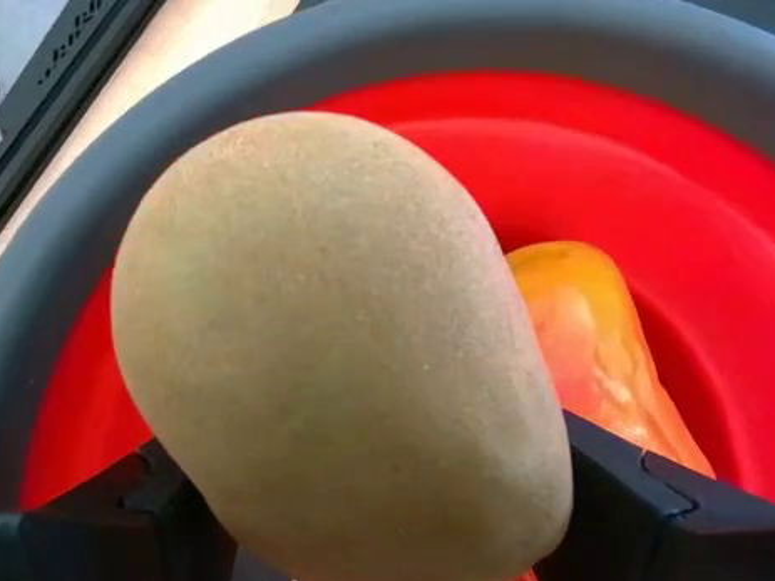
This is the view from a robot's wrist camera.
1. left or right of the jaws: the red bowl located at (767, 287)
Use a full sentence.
The red bowl located at (767, 287) is positioned to the gripper's right.
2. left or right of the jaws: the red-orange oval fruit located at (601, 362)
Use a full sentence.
The red-orange oval fruit located at (601, 362) is positioned to the gripper's right.
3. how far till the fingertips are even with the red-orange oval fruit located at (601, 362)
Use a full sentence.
To be level with the red-orange oval fruit located at (601, 362), the gripper must still advance 0.7 centimetres.
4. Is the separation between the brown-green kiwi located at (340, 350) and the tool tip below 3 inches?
Yes.
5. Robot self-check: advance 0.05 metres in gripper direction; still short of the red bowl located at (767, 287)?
No.
